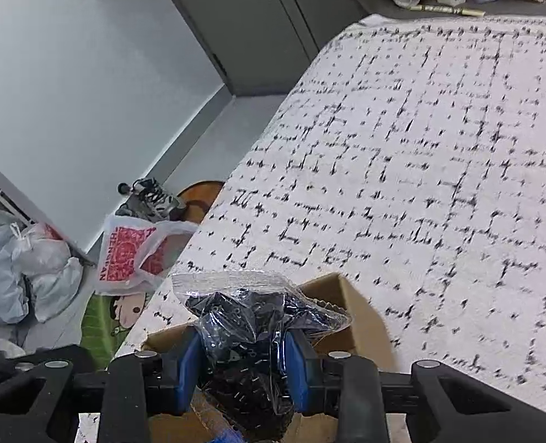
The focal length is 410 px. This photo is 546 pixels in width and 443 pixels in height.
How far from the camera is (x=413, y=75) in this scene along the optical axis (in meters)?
0.481

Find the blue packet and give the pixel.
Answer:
(227, 442)

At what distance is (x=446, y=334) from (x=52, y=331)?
1311 mm

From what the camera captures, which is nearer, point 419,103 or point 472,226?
point 472,226

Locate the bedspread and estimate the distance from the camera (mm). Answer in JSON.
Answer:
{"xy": [481, 161], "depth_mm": 351}

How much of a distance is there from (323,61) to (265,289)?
0.539m

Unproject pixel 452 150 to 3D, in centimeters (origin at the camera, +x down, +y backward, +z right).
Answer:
(-7.1, -37.6, 17.8)

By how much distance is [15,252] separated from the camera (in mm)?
1137

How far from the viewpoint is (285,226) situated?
1.367 ft

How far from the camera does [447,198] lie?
0.343 metres

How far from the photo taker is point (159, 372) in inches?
3.67

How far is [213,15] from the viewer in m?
1.409

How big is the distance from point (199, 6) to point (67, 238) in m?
0.978

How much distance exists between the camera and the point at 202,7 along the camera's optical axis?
1.394 m

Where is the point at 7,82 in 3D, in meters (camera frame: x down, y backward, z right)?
(-0.431, -1.002, -0.787)

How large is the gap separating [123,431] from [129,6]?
5.050 feet

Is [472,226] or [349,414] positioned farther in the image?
[472,226]

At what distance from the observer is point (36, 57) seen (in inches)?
41.53

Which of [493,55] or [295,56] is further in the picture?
[295,56]
